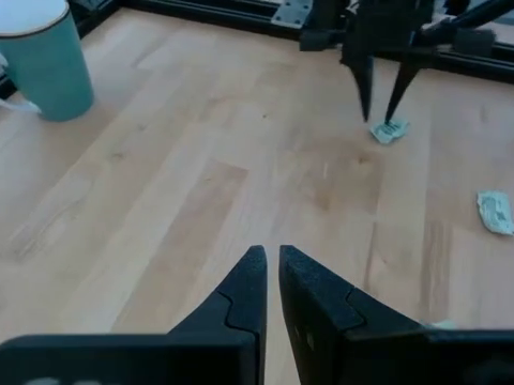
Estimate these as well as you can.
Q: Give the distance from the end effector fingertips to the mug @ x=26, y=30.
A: 361 mm
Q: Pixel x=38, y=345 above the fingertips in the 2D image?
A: no
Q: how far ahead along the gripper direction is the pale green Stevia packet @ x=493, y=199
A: 235 mm
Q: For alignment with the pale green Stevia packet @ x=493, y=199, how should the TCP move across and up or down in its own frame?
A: 251 mm to the right, 68 mm down
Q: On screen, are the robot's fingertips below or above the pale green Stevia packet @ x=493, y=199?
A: below
